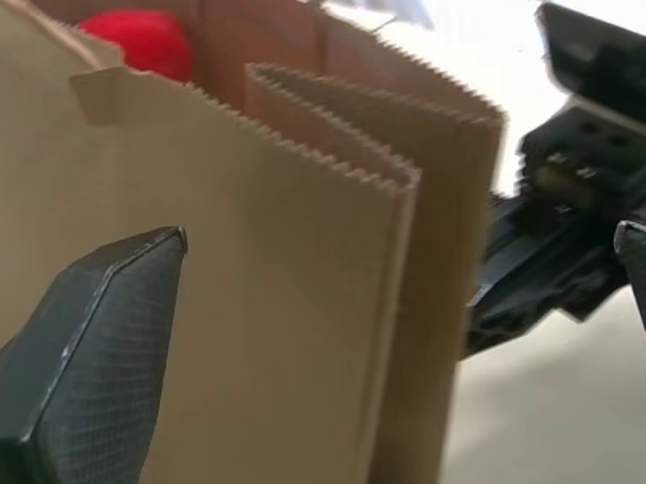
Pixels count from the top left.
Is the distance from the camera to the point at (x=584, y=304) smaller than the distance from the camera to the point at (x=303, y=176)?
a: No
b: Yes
a
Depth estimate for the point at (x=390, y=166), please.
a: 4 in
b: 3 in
a
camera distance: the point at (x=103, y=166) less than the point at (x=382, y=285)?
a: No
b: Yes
a
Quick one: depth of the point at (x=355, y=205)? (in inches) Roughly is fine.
4 in.
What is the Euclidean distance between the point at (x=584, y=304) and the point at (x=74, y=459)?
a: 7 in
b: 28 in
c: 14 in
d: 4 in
a
